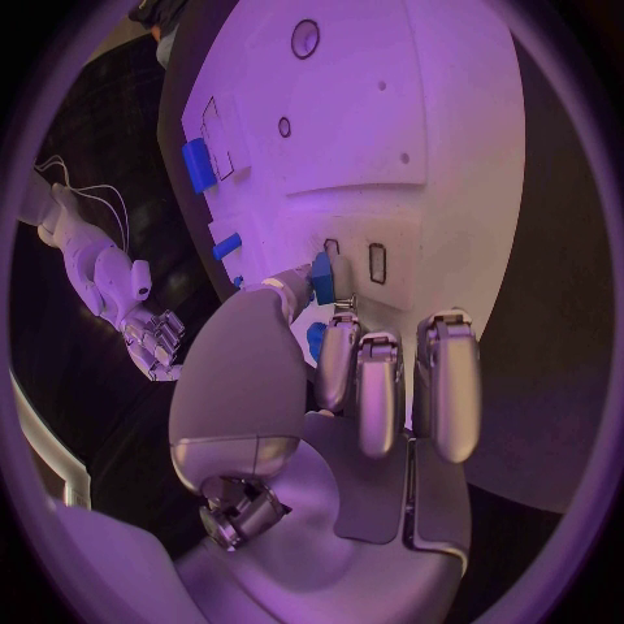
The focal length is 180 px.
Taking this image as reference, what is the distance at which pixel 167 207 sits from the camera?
70.0 centimetres

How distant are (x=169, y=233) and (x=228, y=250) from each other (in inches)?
37.17

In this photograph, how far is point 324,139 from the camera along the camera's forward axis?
89 millimetres

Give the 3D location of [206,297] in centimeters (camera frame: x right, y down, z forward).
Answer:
(-73.6, -8.8, 107.4)

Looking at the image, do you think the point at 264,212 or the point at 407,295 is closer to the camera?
the point at 407,295

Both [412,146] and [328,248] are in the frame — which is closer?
[412,146]

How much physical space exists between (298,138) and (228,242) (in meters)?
0.146

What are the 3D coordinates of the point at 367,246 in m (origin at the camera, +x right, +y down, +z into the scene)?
(0.034, -0.036, 0.112)

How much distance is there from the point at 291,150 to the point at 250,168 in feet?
0.238

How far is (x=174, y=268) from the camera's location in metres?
0.853

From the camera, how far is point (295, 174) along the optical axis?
11.7 cm

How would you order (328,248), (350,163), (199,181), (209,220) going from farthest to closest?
(209,220)
(199,181)
(328,248)
(350,163)

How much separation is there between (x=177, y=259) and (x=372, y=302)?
1138 millimetres

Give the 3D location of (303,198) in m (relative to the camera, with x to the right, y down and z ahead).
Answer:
(-0.009, -0.075, 0.134)

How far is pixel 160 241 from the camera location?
73.4cm

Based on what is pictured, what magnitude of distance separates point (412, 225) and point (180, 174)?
497mm

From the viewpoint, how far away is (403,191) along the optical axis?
0.276 ft

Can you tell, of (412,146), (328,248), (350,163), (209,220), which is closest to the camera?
(412,146)

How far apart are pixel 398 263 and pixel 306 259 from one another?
0.087 metres

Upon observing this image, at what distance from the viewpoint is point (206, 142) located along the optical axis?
0.158 m

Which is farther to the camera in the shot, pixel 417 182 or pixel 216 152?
pixel 216 152

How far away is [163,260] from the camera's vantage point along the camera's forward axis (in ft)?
2.557

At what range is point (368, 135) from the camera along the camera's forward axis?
7.4 cm
